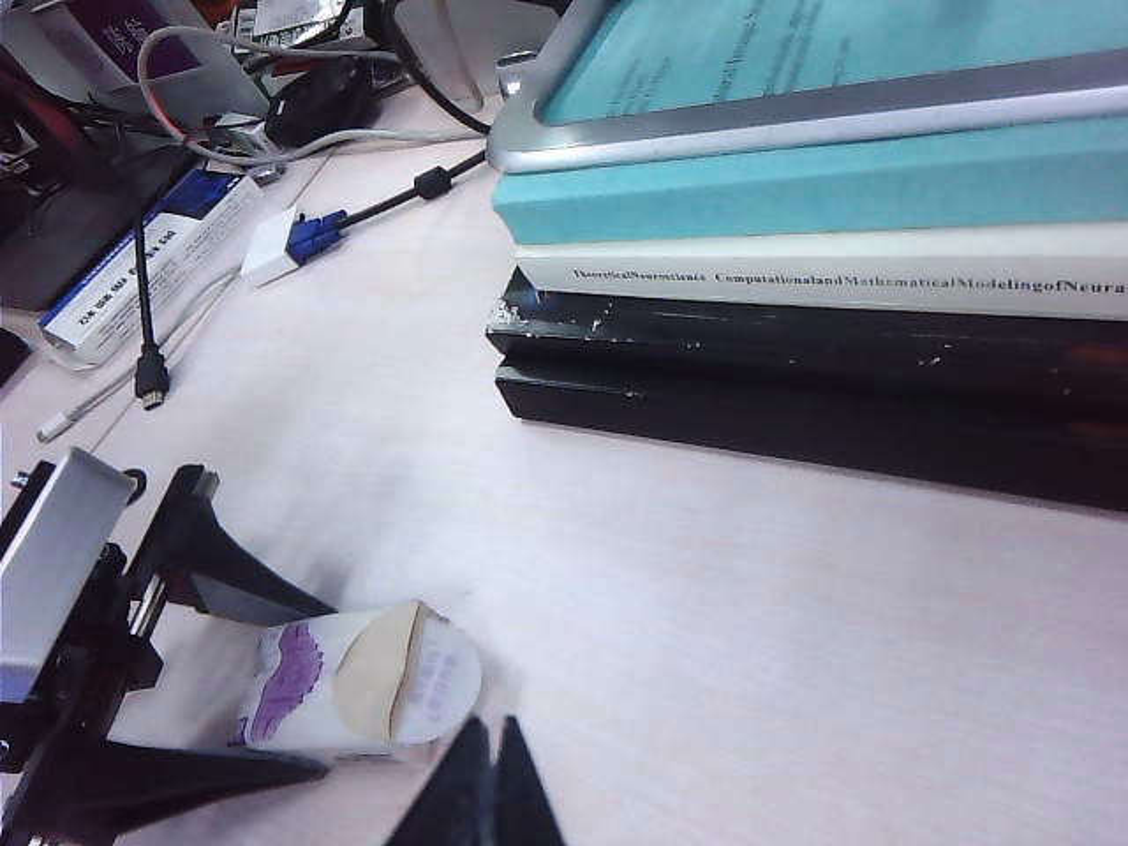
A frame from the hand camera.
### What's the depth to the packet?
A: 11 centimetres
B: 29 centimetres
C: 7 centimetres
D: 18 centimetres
B: 29 centimetres

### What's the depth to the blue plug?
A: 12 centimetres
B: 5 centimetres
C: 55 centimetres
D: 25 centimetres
C: 55 centimetres

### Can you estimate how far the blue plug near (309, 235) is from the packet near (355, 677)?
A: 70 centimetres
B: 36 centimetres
B: 36 centimetres

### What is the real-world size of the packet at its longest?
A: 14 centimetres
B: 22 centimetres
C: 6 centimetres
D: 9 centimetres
D: 9 centimetres

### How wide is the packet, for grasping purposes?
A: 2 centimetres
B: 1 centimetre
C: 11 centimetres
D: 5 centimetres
D: 5 centimetres

